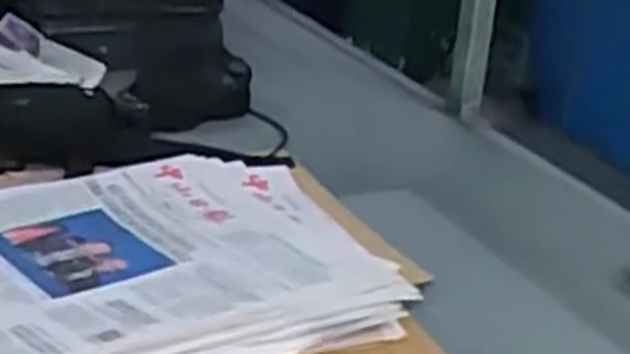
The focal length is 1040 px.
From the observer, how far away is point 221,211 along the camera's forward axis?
1.275 m

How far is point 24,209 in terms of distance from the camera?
1.193 m

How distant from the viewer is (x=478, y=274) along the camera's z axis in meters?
1.241

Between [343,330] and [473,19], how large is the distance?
0.850 m

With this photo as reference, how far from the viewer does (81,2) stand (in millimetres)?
1666

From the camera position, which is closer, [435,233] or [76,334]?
[76,334]

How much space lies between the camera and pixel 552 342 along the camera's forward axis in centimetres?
107.9

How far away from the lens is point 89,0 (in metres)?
1.664

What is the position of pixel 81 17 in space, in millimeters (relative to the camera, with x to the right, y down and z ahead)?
(-375, -255, 1693)

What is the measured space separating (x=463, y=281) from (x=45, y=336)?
0.497 m

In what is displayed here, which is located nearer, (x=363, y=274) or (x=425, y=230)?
(x=363, y=274)

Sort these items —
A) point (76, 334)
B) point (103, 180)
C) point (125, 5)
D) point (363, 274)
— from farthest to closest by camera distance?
1. point (125, 5)
2. point (103, 180)
3. point (363, 274)
4. point (76, 334)

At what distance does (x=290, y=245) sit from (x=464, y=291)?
20.7 centimetres

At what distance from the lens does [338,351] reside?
1.004 m

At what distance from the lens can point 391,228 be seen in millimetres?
1348

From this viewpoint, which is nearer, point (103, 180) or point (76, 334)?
point (76, 334)

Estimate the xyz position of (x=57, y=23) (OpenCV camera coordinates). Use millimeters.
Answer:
(-415, -247, 1696)

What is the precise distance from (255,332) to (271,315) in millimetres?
38

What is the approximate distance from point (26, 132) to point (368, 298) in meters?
0.527

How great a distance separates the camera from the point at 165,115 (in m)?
1.490

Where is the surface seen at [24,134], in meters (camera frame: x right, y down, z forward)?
(-0.369, -0.054, 1.332)

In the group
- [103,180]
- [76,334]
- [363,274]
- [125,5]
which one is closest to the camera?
[76,334]

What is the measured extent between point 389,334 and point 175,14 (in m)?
0.910
